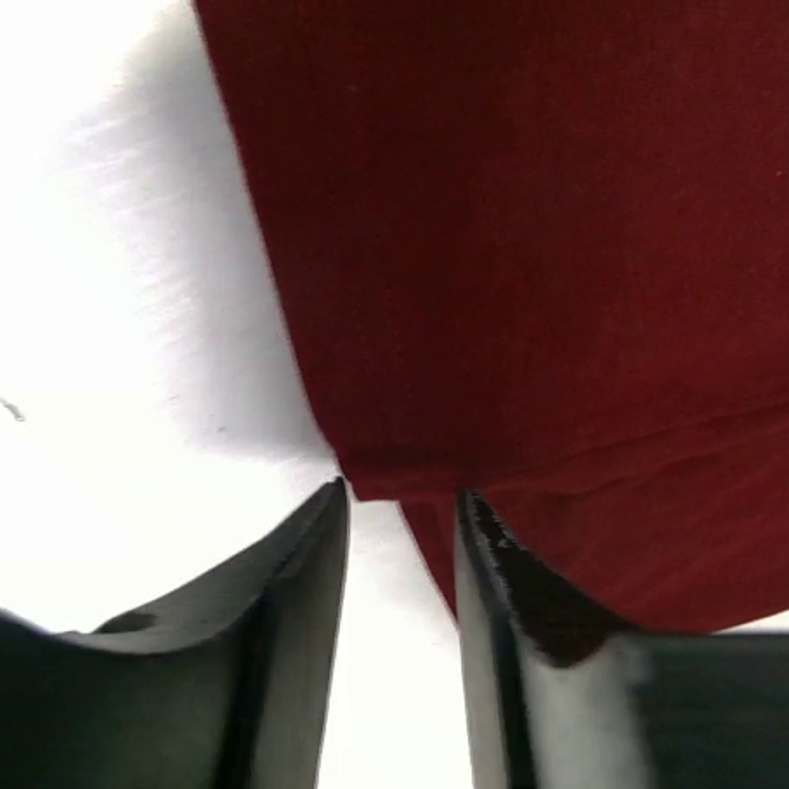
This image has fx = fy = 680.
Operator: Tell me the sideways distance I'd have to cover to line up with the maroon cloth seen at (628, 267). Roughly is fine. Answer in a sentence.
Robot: The TCP must translate sideways to align with the maroon cloth seen at (628, 267), by 0.05m to the right.
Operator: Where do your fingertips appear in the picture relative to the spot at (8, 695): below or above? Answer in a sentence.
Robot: The fingertips appear above the spot at (8, 695) in the picture.
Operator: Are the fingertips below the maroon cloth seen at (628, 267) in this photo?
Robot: Yes.
